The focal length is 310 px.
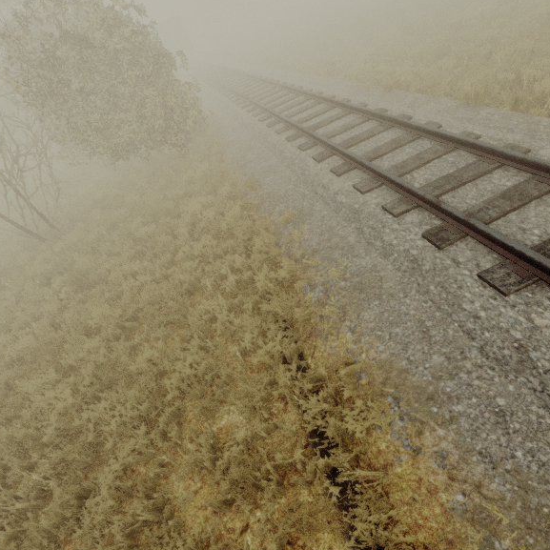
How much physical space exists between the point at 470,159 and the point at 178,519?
22.1 ft

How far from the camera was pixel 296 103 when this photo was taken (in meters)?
10.9

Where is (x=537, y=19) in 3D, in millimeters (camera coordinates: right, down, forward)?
(9108, -8886, 10211)

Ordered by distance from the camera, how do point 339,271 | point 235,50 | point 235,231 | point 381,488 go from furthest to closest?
1. point 235,50
2. point 235,231
3. point 339,271
4. point 381,488

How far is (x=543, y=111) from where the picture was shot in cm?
593

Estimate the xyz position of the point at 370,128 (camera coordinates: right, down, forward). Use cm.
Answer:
(234, -361, 735)

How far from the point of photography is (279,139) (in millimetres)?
8982

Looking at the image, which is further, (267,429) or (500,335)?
(267,429)

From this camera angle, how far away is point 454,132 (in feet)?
19.8

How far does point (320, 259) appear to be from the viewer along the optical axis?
4.97 metres

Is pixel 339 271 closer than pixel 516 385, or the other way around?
pixel 516 385

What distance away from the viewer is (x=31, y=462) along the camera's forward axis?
14.7ft

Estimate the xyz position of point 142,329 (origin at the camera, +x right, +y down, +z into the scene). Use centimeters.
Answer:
(-259, 105, 605)

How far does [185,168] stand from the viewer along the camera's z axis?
35.9ft

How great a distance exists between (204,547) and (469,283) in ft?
13.4

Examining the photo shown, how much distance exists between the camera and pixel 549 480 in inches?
91.2

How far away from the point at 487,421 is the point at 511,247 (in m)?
1.97

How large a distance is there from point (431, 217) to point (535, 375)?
8.25 ft

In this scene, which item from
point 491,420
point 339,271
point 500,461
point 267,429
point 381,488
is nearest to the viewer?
point 500,461

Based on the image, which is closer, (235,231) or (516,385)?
(516,385)

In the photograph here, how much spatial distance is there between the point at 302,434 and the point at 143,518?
6.19 ft

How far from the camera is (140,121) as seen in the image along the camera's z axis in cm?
1072

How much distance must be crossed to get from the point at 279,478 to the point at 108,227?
852 centimetres
